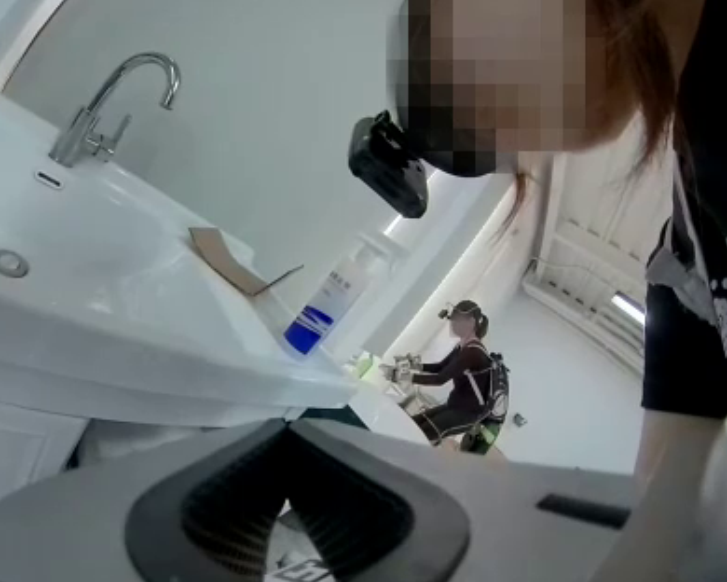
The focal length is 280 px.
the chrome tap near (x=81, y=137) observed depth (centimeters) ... 28.4
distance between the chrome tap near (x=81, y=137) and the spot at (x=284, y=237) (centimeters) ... 81.1
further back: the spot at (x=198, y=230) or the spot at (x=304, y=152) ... spot at (x=304, y=152)
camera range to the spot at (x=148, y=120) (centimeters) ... 51.2
